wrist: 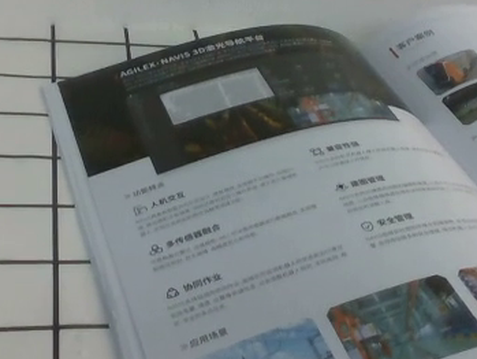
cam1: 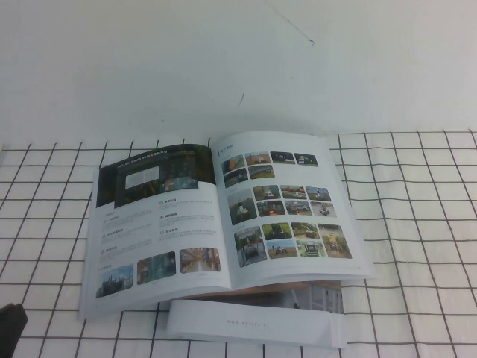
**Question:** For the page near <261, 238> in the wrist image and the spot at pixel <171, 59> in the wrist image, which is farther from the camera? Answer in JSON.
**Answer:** {"answer": "spot at pixel <171, 59> in the wrist image"}

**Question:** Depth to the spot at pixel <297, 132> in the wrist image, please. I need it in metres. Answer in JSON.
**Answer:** {"answer_m": 0.441}

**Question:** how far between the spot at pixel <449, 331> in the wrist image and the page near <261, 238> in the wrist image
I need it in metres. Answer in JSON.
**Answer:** {"answer_m": 0.095}

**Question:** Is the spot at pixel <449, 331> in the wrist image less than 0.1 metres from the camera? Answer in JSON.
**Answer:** {"answer": false}

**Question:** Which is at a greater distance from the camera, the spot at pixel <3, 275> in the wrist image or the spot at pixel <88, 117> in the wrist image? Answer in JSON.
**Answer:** {"answer": "spot at pixel <88, 117> in the wrist image"}

